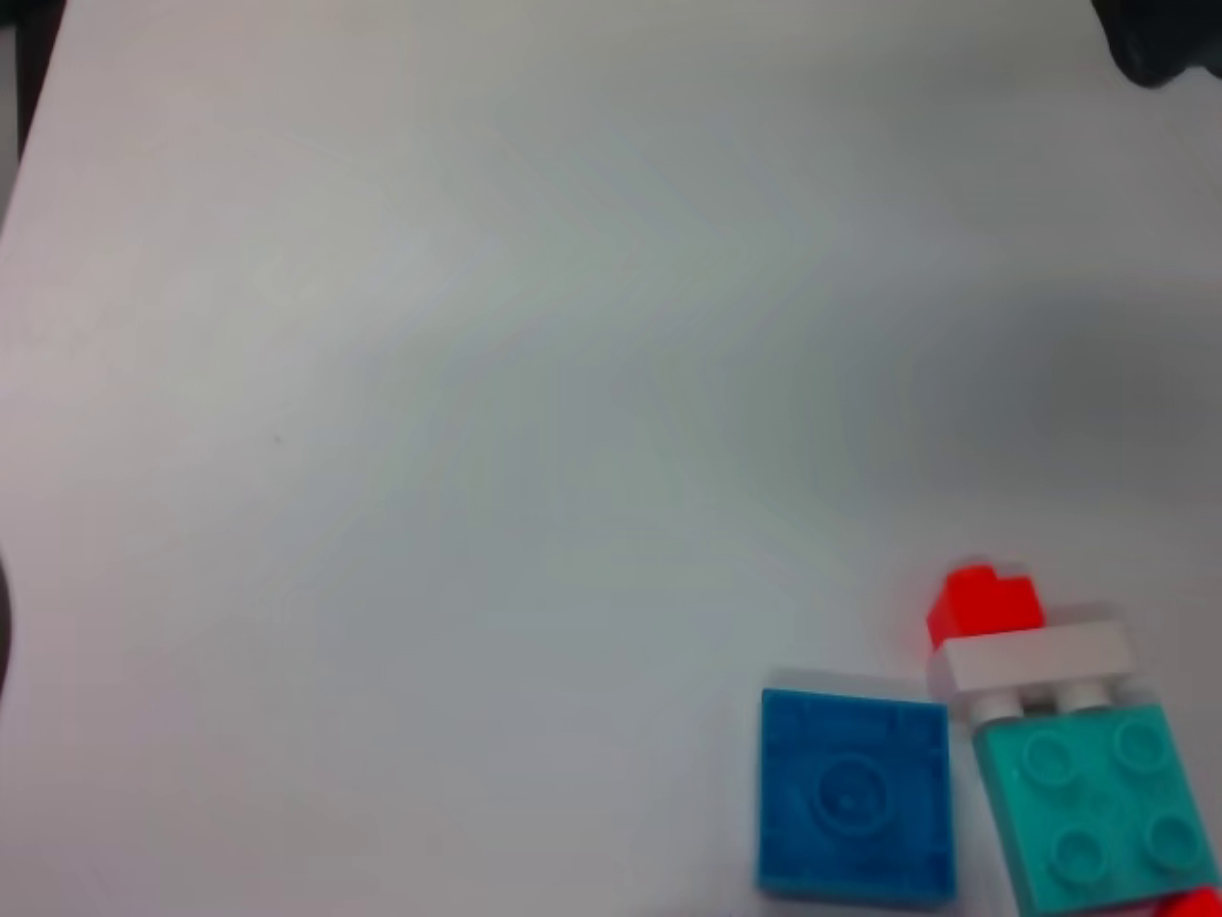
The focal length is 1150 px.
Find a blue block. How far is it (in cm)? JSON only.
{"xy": [856, 793], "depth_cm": 19.4}
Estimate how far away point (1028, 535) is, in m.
0.229
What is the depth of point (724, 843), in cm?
20.1
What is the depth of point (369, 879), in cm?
19.8
